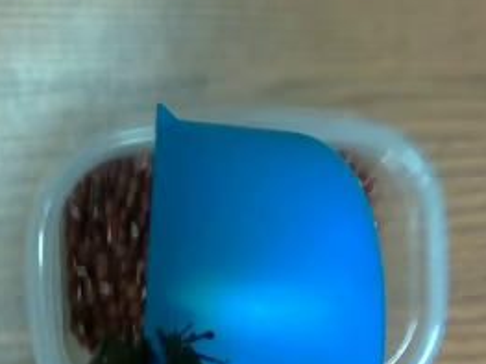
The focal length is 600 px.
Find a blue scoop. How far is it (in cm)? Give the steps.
Location: (267, 274)
Edge pixels: (149, 291), (383, 303)
Size in pixels = sqrt((383 - 149)**2 + (303 - 291)**2) = 234 px
Actual size ~ 4.5 cm
Distance = focal length * actual size / size in pixels = 600 * 4.5 / 234 = 11.5 cm
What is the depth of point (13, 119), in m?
0.281
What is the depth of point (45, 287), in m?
0.213
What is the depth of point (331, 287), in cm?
11.1
